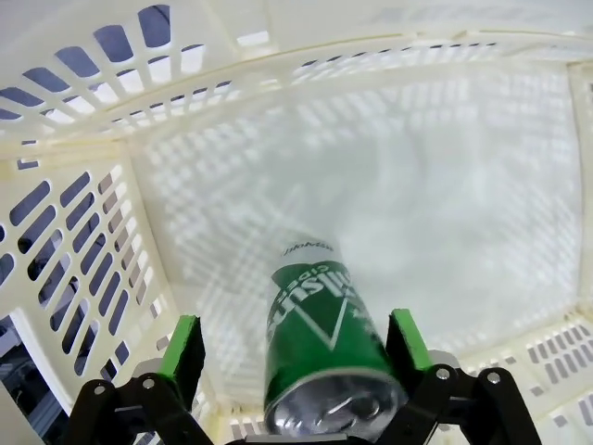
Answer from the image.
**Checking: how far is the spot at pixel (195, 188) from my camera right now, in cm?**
About 21.5 cm

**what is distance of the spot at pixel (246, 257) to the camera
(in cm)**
About 22.7 cm

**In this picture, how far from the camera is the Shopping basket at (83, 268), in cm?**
About 14.3 cm

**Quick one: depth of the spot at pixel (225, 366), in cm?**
About 24.9 cm

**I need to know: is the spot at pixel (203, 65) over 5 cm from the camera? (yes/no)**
Yes

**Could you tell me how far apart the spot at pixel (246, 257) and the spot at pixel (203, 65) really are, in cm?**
About 14.5 cm

